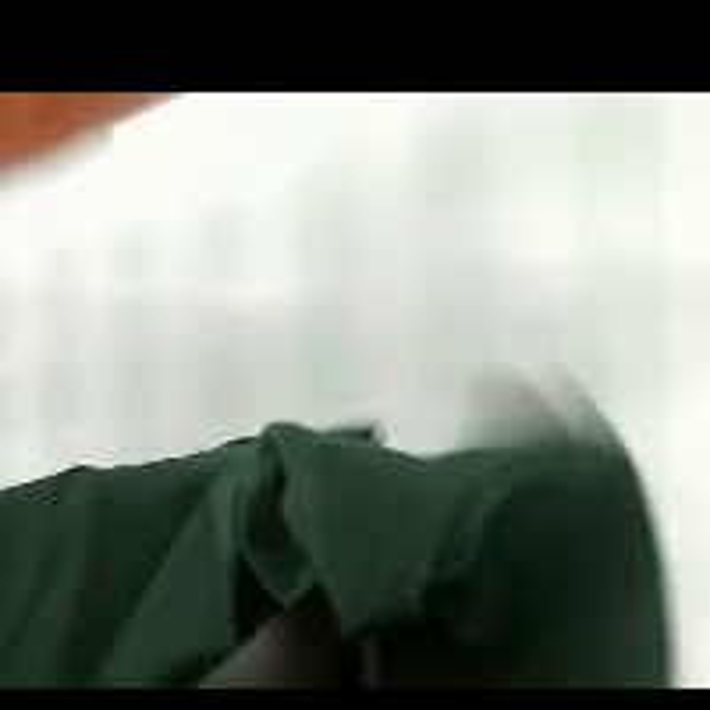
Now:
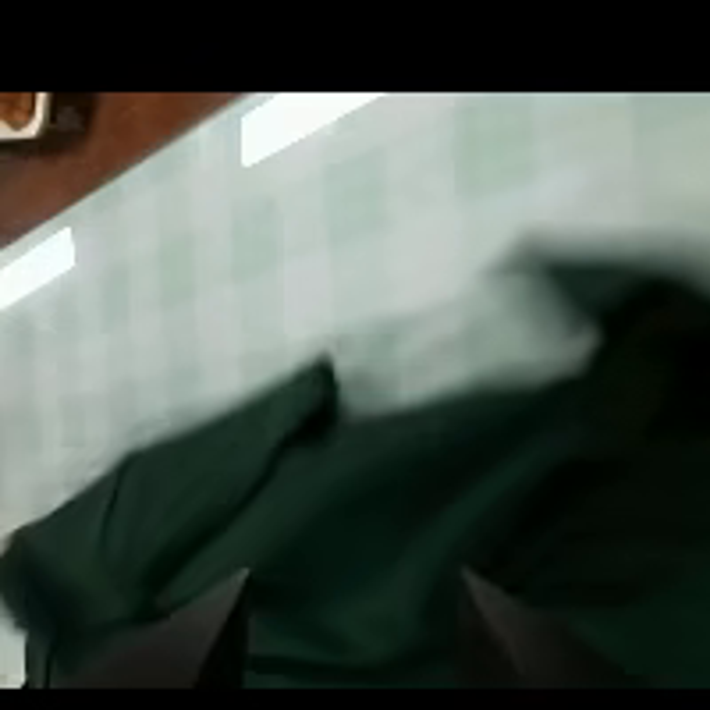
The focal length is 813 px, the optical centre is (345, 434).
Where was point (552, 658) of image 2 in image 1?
on the gripper
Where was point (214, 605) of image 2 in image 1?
on the gripper
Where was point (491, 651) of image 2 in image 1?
on the gripper
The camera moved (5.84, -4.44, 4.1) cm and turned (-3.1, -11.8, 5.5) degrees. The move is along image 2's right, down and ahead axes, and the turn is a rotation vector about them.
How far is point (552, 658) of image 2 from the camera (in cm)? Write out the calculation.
In image 1: it moves with the camera, so can't triangulate
Depth ≈ 14.1 cm
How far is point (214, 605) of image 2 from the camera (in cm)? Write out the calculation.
In image 1: it moves with the camera, so can't triangulate
Depth ≈ 16.8 cm
